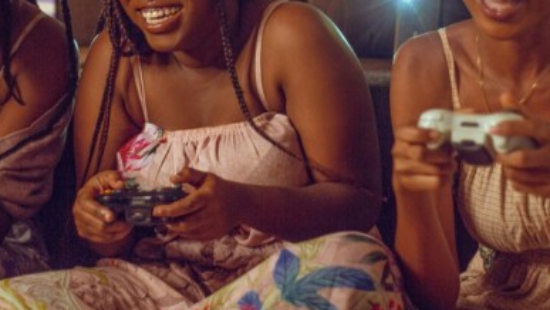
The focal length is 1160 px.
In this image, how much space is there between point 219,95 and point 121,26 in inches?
7.2

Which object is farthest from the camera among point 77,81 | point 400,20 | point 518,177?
point 400,20

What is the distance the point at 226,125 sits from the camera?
1.67 metres

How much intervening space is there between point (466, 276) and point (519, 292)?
0.38 feet

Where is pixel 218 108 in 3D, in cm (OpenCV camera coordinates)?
(-8, -7, 171)

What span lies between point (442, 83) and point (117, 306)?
1.75 feet

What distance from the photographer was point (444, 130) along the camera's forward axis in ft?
4.09

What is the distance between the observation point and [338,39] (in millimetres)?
1678

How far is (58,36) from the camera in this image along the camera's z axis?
6.00 ft

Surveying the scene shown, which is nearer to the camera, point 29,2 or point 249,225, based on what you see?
point 249,225

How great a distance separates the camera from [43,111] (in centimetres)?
177

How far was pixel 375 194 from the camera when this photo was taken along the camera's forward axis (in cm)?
167

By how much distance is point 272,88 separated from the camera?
1668mm

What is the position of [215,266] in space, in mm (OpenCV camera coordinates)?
(-86, 159, 1664)

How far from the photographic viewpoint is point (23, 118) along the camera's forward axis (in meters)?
1.74

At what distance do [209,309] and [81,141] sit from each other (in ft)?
1.36

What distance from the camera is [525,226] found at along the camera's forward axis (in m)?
1.49

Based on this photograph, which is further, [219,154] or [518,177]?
[219,154]

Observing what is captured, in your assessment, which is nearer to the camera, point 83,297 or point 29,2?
point 83,297

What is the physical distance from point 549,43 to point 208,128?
1.61ft

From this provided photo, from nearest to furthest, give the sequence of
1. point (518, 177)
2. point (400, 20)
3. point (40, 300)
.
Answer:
point (518, 177), point (40, 300), point (400, 20)

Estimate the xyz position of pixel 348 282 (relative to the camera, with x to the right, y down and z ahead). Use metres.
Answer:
(0.09, 0.15, 1.38)

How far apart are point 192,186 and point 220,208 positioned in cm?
5
